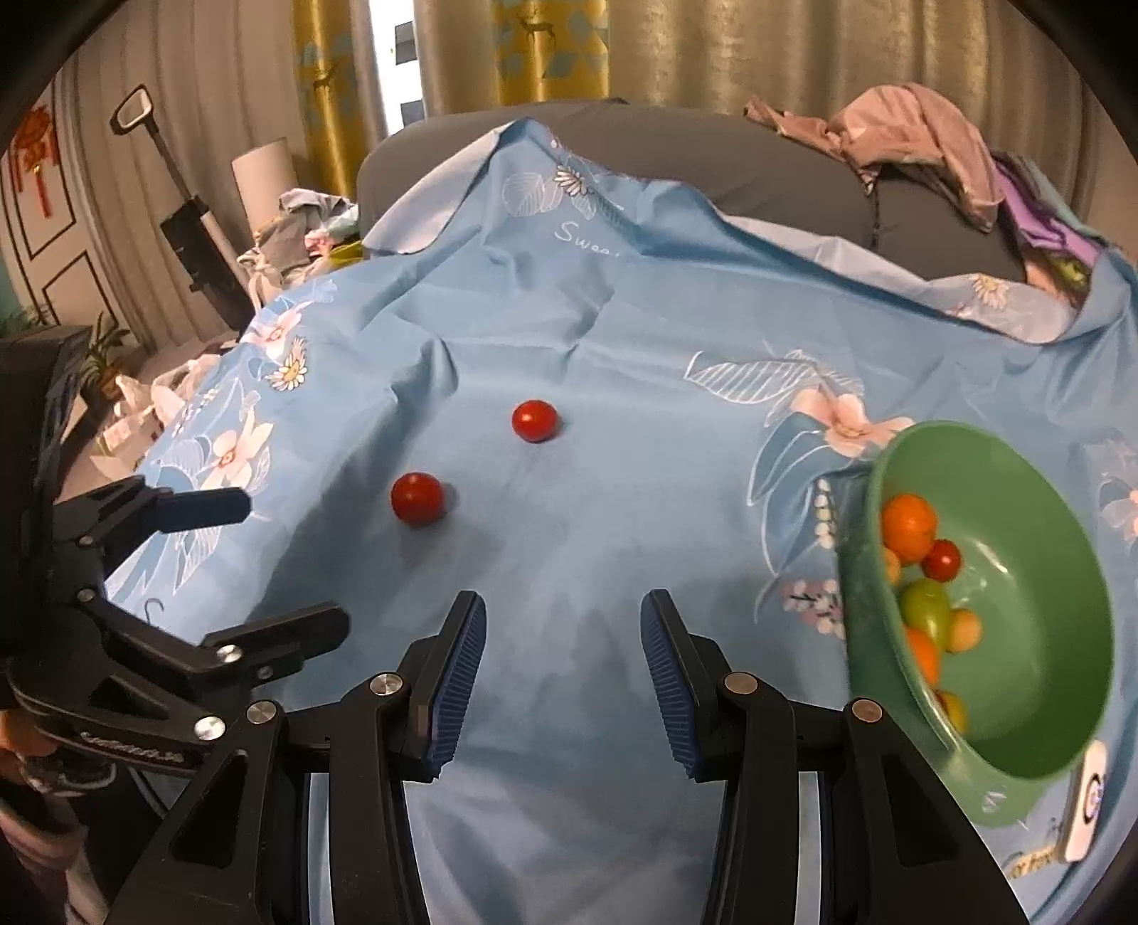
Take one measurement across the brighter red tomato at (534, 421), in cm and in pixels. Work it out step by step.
Physical size ≈ 3.0 cm
Edge pixels: (511, 421), (558, 421)
Size in pixels = 558 - 511 = 47 px
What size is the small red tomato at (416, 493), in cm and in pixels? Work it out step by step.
Physical size ≈ 3.1 cm
Edge pixels: (412, 472), (423, 525)
Size in pixels = sqrt((423 - 412)^2 + (525 - 472)^2) = 54 px
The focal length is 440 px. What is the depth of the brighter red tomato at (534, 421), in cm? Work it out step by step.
Depth = focal length * physical size / size in pixels = 440 * 3.0 / 47 = 28.1 cm
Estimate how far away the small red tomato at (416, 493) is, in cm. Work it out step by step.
Depth = focal length * physical size / size in pixels = 440 * 3.1 / 54 = 25.3 cm
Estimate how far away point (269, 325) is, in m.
0.423
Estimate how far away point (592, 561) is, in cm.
23.0
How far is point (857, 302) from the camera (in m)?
0.405
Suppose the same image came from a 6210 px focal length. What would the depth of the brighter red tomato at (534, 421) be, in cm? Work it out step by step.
Depth = focal length * physical size / size in pixels = 6210 * 3.0 / 47 = 396.4 cm
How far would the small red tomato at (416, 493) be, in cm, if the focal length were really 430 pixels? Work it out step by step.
Depth = focal length * physical size / size in pixels = 430 * 3.1 / 54 = 24.7 cm
